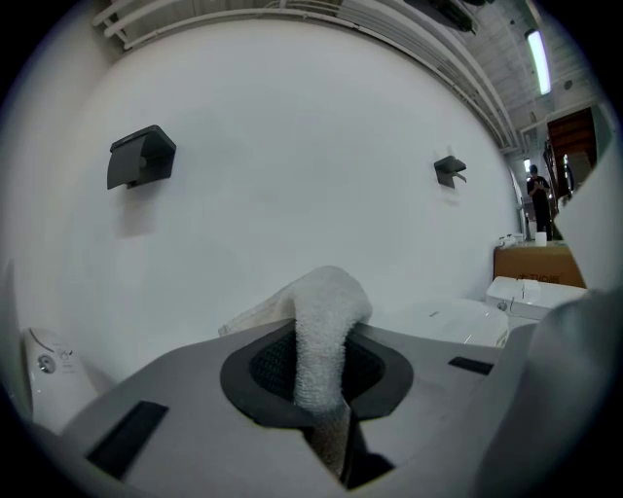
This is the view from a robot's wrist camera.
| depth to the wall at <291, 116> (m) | 0.38 |
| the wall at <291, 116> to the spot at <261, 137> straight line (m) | 0.13 |
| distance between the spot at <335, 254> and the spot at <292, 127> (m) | 0.41 |
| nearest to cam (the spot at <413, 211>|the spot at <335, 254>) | spot at <335, 254> |
